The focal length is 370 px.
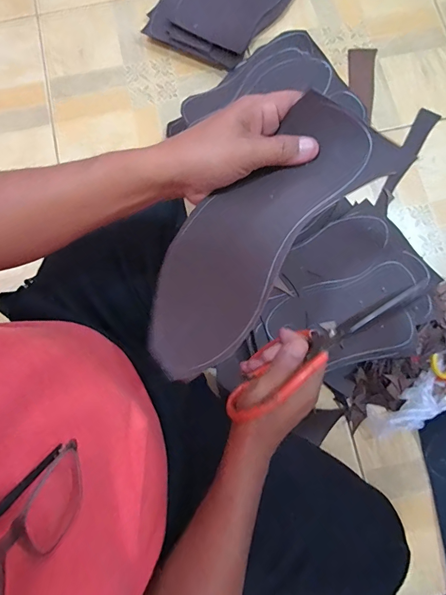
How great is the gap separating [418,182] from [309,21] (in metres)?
0.388

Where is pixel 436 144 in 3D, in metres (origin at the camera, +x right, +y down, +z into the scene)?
(0.403, -0.293, 0.667)

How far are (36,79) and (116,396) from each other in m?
0.642

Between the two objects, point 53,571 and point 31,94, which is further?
point 31,94

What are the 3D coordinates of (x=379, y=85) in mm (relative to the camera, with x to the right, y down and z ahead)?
(305, -417, 673)

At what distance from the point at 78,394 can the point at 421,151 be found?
69.7cm

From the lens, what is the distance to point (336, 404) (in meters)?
0.635

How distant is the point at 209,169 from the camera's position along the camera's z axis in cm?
27.8

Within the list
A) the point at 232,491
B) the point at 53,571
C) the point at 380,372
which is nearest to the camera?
the point at 53,571

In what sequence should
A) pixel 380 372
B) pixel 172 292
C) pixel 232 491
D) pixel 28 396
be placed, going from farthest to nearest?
pixel 380 372 > pixel 232 491 > pixel 172 292 > pixel 28 396

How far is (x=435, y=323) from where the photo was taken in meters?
0.620

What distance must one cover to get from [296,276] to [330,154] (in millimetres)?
354

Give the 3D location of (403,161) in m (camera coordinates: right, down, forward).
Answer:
(0.336, -0.256, 0.664)

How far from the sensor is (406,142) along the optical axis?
66.6 cm

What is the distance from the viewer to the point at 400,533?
0.556 metres

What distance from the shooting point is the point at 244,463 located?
37.4cm

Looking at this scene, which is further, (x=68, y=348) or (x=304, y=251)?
(x=304, y=251)

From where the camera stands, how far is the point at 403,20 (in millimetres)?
670

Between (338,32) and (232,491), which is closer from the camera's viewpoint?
(232,491)

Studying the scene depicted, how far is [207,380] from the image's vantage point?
627 millimetres

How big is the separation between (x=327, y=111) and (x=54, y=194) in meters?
0.232

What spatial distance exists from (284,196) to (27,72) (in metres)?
0.667

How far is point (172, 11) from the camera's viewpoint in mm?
644
